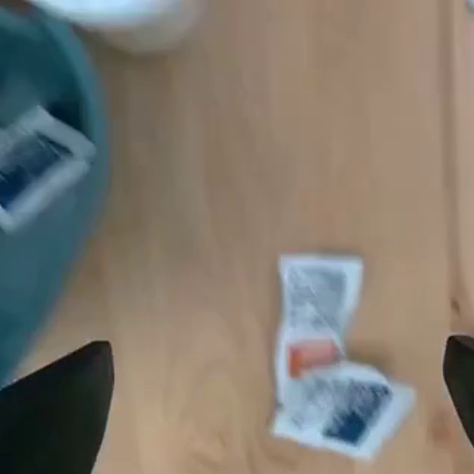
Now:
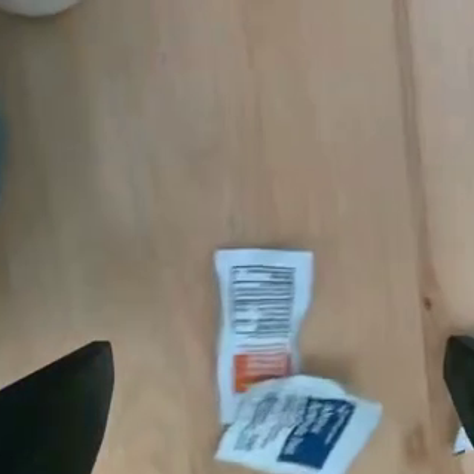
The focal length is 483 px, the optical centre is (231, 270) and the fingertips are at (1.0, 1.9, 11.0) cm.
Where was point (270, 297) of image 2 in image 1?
[323, 297]
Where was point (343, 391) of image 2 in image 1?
[382, 378]
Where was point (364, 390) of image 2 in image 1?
[400, 377]
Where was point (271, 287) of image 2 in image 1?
[324, 288]
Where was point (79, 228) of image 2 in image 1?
[165, 235]
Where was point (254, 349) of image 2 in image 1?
[308, 341]
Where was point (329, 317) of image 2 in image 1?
[372, 315]
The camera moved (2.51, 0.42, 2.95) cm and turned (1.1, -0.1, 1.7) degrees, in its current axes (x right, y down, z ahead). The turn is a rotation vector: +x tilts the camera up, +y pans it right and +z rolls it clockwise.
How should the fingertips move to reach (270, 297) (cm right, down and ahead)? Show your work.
In image 1: (323, 297)
Lens distortion: small
Without the rotation = (323, 297) rotated by (-1.1, 0.1, -1.7) degrees = (325, 304)
Parallax in x = 325 - 270 = 55 px
Pixels from centre = 325 - 231 = 94 px
Depth = (focal length * move right - pixels from centre * move ahead) / parallax = (483 * 2.51 - 94 * 2.95) / 55 = (1212.33 - 277.3) / 55 = 935.03 / 55 = 17.0 cm
Right of the camera = (x - centre x) * depth / focal length = (270 - 231) * 17.0 / 483 = 1.4 cm
Down from the camera = (y - centre y) * depth / focal length = (297 - 270) * 17.0 / 483 = 1.0 cm
From the fingertips = (right, down, depth) - fingertips = (1.4, 1.0, 17.0) - (1.0, 1.9, 11.0) = (0.4, -0.9, 6.0) cm
If I closed now, would that point be between the fingertips? no
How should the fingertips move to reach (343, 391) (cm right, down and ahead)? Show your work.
In image 1: (382, 378)
Lens distortion: small
Without the rotation = (382, 378) rotated by (-1.1, 0.1, -1.7) degrees = (387, 383)
Parallax in x = 387 - 343 = 44 px
Pixels from centre = 387 - 231 = 156 px
Depth = (focal length * move right - pixels from centre * move ahead) / parallax = (483 * 2.51 - 156 * 2.95) / 44 = (1212.33 - 460.2) / 44 = 752.13 / 44 = 17.1 cm
Right of the camera = (x - centre x) * depth / focal length = (343 - 231) * 17.1 / 483 = 4.0 cm
Down from the camera = (y - centre y) * depth / focal length = (391 - 270) * 17.1 / 483 = 4.3 cm
From the fingertips = (right, down, depth) - fingertips = (4.0, 4.3, 17.1) - (1.0, 1.9, 11.0) = (3.0, 2.4, 6.1) cm
If I closed now, would that point be between the fingertips? no
